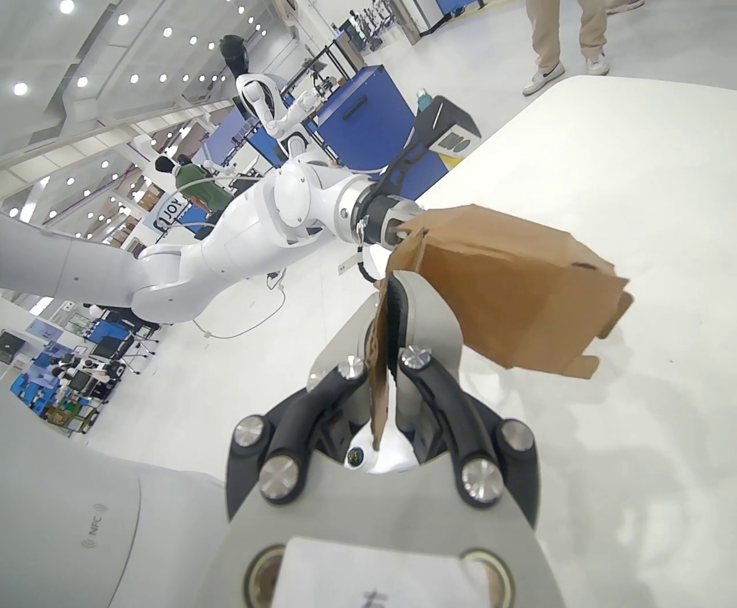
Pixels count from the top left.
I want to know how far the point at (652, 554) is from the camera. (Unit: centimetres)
I'd say 17.9 centimetres.
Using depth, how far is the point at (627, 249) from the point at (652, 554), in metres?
About 0.300 metres apart.
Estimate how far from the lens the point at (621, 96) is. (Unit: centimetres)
Roughly 45.7 centimetres.
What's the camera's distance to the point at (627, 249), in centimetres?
It's about 31.9 centimetres away.
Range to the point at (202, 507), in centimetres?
It's roughly 30.3 centimetres from the lens.
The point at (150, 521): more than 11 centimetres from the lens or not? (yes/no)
yes
